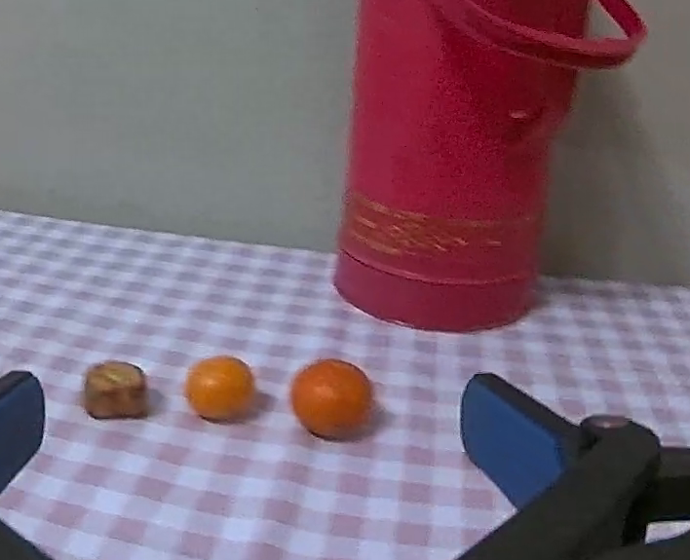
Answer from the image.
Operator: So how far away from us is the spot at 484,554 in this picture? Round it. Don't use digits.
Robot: seven centimetres
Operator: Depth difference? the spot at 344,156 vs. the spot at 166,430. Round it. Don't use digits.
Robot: twenty-five centimetres
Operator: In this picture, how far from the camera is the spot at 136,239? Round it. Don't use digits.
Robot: fifty-nine centimetres
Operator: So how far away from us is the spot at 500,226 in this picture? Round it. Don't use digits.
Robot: forty-seven centimetres
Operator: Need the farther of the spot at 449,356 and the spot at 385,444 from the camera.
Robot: the spot at 449,356
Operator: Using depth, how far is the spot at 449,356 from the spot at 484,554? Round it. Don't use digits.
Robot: thirty-nine centimetres
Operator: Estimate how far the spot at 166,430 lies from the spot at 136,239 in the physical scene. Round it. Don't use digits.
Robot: twenty-eight centimetres
